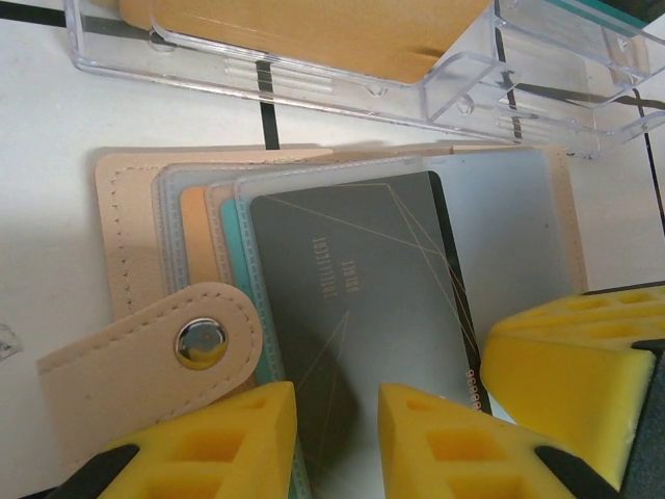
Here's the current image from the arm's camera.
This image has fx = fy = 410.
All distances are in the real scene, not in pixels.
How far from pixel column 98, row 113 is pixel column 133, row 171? 0.6 in or so.
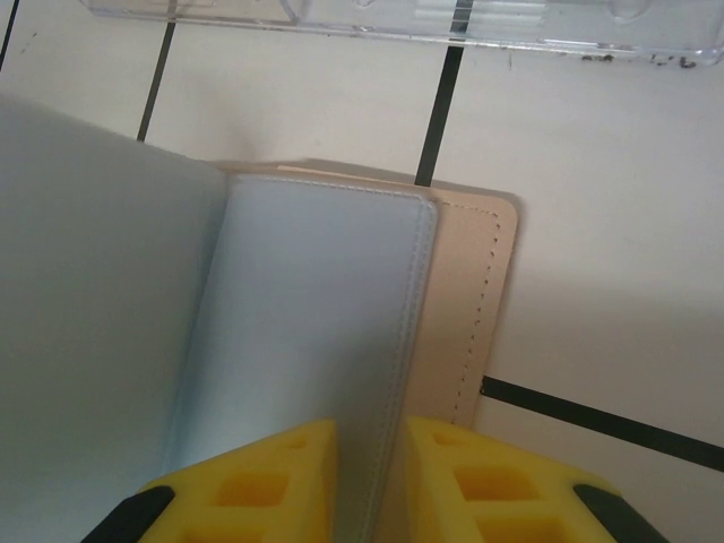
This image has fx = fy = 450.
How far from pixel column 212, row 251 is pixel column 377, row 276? 1.7 in or so.
